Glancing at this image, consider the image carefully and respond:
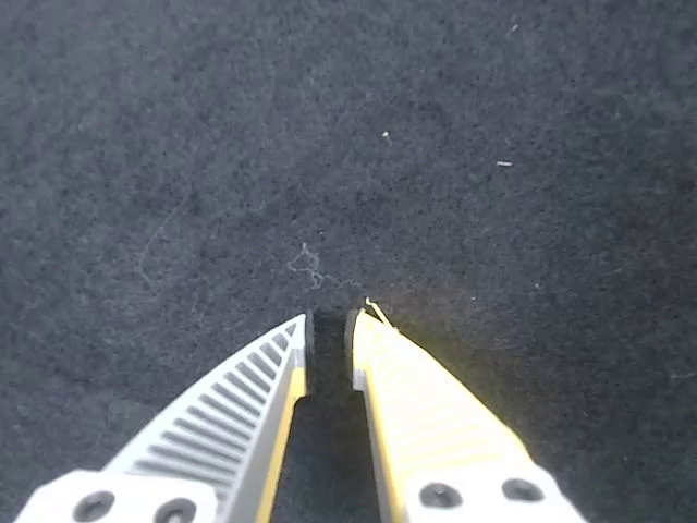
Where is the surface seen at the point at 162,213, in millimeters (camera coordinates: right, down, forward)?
(-46, -13, 123)

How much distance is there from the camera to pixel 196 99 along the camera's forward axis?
119 millimetres

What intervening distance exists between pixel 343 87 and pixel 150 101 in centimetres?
4.7

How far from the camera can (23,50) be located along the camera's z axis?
11.9 cm

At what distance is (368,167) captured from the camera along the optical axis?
0.393ft

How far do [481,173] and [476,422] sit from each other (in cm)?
6.0

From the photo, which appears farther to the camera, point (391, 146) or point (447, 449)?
point (391, 146)

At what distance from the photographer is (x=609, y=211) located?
12.0 centimetres

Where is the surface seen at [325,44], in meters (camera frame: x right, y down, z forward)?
(-0.005, -0.052, 0.116)

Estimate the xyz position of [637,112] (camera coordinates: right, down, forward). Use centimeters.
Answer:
(6.8, -3.5, 11.6)

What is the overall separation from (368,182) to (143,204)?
0.185 feet

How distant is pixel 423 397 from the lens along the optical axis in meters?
0.095

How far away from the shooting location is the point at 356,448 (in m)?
0.131

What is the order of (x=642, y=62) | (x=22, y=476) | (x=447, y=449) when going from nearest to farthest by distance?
1. (x=447, y=449)
2. (x=642, y=62)
3. (x=22, y=476)

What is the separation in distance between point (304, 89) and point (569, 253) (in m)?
0.076

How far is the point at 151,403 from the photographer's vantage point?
0.131m

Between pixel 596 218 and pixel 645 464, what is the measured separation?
0.067 metres

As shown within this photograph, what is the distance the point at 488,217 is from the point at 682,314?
0.179ft

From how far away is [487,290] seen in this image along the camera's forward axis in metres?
0.124

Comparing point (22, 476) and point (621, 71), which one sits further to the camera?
point (22, 476)

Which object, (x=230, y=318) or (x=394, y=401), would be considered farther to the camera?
(x=230, y=318)

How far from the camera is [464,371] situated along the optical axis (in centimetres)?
12.7

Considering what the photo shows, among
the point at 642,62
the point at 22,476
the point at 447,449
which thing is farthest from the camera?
the point at 22,476
